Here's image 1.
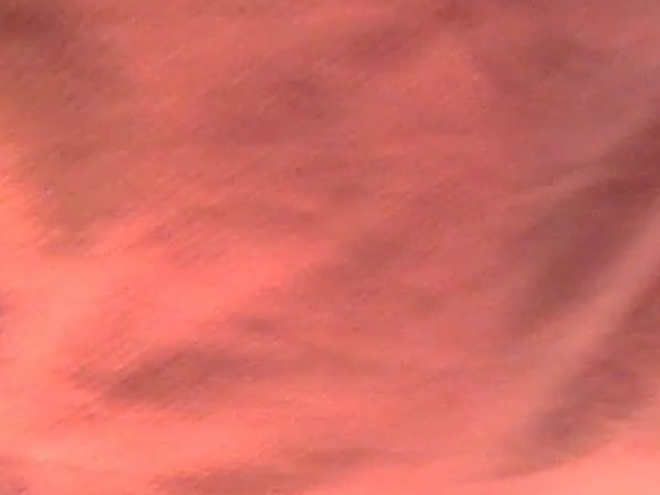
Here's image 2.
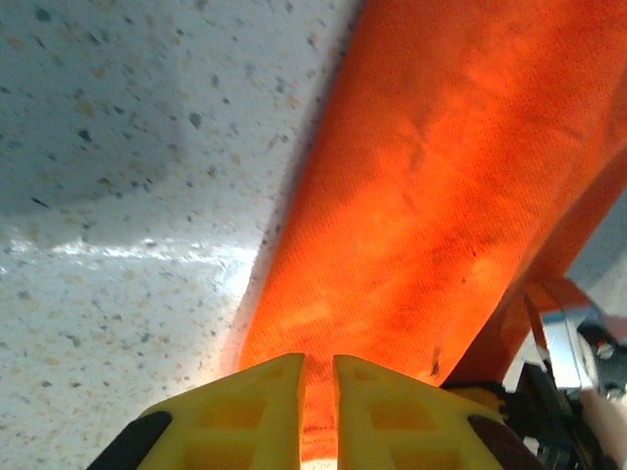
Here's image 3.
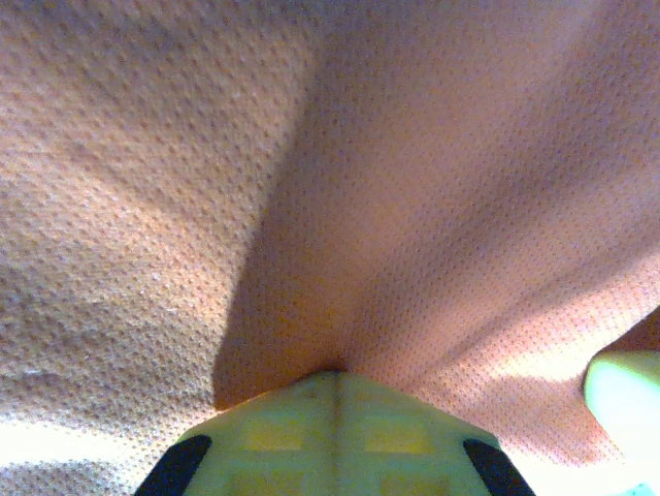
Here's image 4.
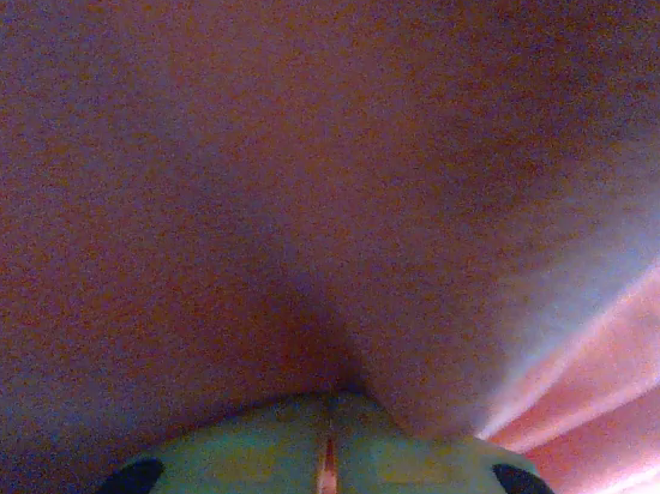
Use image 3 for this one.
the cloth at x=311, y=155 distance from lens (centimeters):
7
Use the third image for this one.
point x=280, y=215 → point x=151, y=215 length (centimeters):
2
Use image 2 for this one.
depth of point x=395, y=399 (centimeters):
7
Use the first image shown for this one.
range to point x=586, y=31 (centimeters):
14
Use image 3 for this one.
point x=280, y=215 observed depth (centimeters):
7
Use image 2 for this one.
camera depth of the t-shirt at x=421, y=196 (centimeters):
15
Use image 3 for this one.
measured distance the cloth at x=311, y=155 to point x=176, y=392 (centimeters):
6
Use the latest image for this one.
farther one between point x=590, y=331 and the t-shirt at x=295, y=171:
point x=590, y=331
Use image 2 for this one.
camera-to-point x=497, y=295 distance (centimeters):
17
